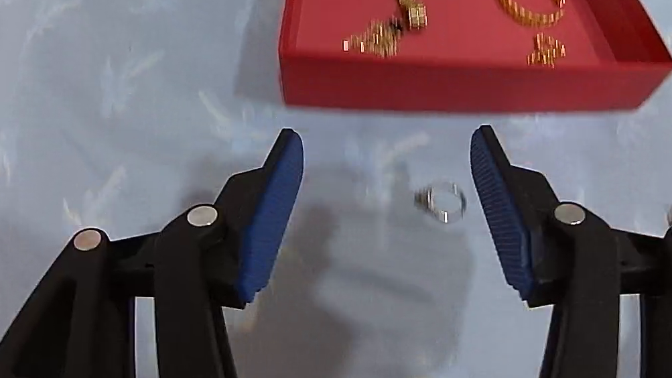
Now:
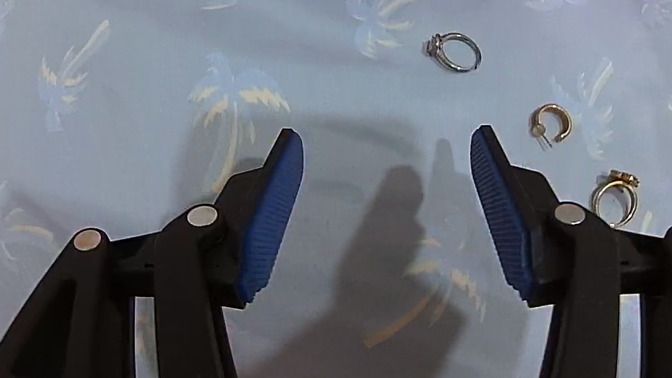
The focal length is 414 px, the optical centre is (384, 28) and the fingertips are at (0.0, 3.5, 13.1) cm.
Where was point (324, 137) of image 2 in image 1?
[325, 275]
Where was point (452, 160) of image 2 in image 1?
[440, 296]
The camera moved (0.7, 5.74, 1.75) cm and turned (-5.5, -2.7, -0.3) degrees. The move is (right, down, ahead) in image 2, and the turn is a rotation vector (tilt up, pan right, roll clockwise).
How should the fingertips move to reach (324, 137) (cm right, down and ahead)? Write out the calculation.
In image 1: (325, 275)
Lens distortion: too large to triangulate
Depth ~ 15.3 cm
Right of the camera ~ -2.3 cm
Down from the camera ~ 4.2 cm
Offset = (right, down, depth) - fingertips = (-2.3, 4.2, 15.3) - (0.0, 3.5, 13.1) = (-2.3, 0.7, 2.2) cm
Between the fingers? no
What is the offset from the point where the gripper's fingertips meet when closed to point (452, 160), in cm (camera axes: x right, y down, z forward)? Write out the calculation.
In image 1: (440, 296)
Lens distortion: too large to triangulate
Depth ~ 15.2 cm
Right of the camera ~ 2.6 cm
Down from the camera ~ 5.1 cm
Offset = (right, down, depth) - fingertips = (2.6, 5.1, 15.2) - (0.0, 3.5, 13.1) = (2.6, 1.6, 2.1) cm
Between the fingers? no
